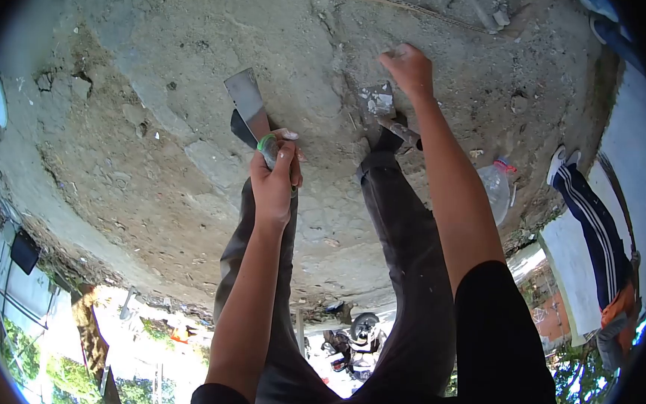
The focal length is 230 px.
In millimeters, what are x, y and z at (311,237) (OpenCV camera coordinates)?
(-49, 157, 1003)

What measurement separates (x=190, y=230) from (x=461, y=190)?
104.6 cm

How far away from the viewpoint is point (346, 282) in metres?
1.463

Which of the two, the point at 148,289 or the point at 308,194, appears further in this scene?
the point at 148,289

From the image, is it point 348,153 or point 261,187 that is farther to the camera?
point 348,153

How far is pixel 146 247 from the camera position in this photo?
3.391 ft

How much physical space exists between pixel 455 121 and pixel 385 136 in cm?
27.3

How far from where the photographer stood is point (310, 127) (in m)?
0.622

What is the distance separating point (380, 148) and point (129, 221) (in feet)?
3.903

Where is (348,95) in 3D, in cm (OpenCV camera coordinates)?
(7.2, -29.1, 57.8)

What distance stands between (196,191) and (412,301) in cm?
75.3

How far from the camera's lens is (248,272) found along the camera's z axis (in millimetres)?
286

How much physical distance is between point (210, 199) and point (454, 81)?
0.941 m

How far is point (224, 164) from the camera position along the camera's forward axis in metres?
0.663

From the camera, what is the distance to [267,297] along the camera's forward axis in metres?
0.300

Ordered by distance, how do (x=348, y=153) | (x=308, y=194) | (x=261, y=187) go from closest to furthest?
(x=261, y=187) < (x=348, y=153) < (x=308, y=194)

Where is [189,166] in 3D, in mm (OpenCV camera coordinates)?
(-452, -121, 681)

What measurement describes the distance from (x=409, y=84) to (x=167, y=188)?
0.864 metres

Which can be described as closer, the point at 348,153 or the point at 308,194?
the point at 348,153

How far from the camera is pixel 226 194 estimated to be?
77.0cm

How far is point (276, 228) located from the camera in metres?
0.316

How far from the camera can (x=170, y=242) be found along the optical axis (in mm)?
1016

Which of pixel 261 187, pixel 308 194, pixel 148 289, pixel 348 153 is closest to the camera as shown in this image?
pixel 261 187
